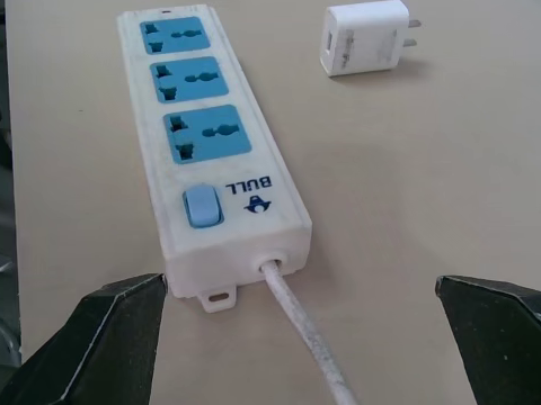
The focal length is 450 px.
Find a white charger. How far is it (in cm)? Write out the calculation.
Location: (365, 39)
Edges: (322, 42), (407, 33)
Size in pixels = sqrt((407 - 322)**2 + (42 - 33)**2) = 85 px
True size ~ 4.3 cm
Depth = focal length * true size / size in pixels = 450 * 4.3 / 85 = 22.8 cm
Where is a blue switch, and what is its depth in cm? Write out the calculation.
Location: (204, 214)
Edges: (186, 211), (218, 201)
Size in pixels = sqrt((218 - 186)**2 + (211 - 201)**2) = 34 px
True size ~ 1.1 cm
Depth = focal length * true size / size in pixels = 450 * 1.1 / 34 = 14.6 cm
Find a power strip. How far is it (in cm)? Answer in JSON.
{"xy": [230, 212], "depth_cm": 15.0}
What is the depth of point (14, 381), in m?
0.06
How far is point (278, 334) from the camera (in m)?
0.16
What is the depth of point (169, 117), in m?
0.18
